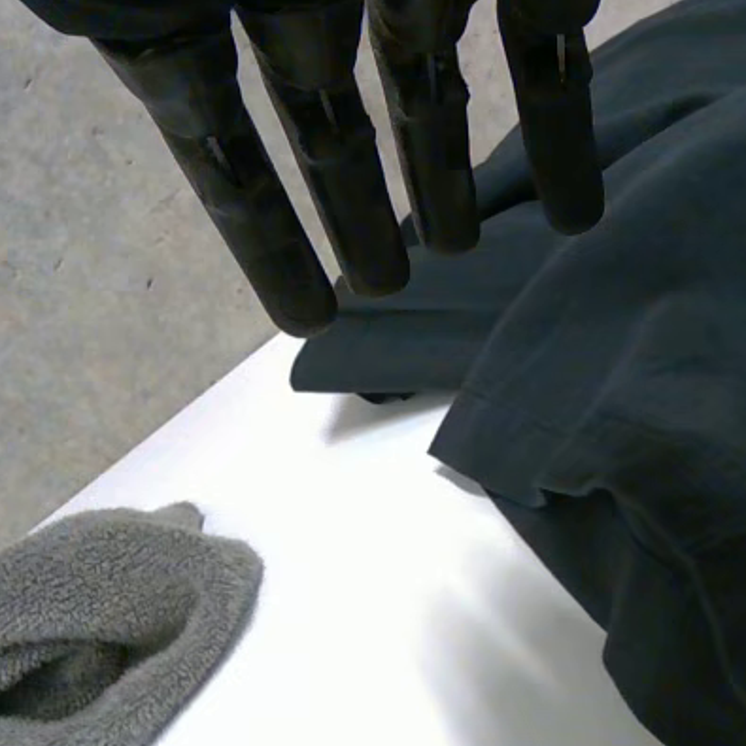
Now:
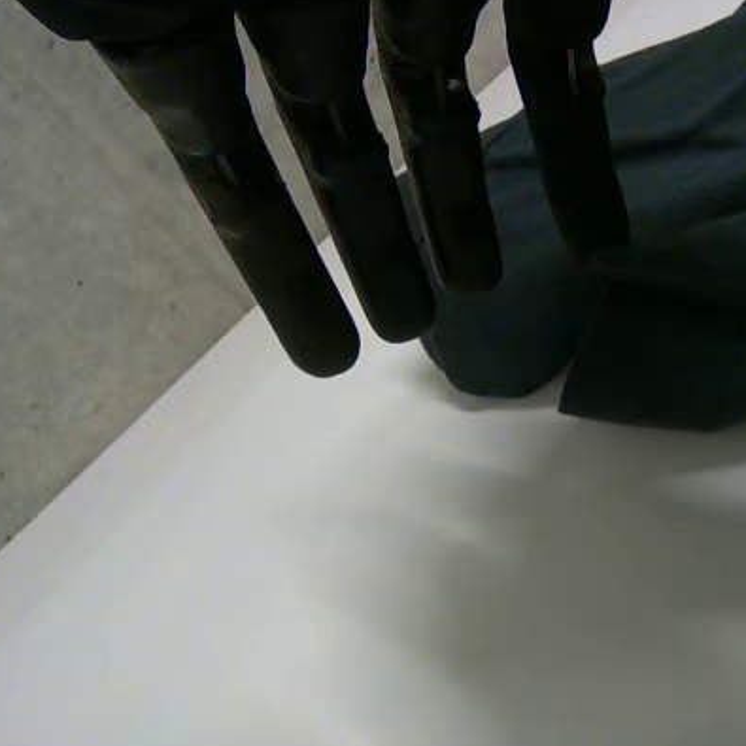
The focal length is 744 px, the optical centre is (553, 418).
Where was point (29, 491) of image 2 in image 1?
[227, 353]
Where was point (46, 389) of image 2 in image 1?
[248, 281]
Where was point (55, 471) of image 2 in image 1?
[246, 341]
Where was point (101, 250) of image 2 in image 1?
[297, 182]
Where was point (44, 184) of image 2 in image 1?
[266, 129]
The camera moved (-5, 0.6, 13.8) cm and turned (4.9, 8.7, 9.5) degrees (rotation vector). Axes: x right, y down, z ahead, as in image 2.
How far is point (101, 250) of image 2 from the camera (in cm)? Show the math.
Same point in image 1: (297, 182)
Lens distortion: small
Corrected for the turn = (297, 182) rotated by (-4.9, -8.7, -9.5) degrees = (137, 293)
Parallax in y = 293 - 250 = 43 px
Pixels from centre = 293 - 418 = -125 px
Depth = (focal length × move down - pixels from centre × move ahead) / parallax = (744 × 0.6 - (-125) × 13.8) / 43 = (446.4 - (-1725)) / 43 = 2171.4 / 43 = 50.5 cm
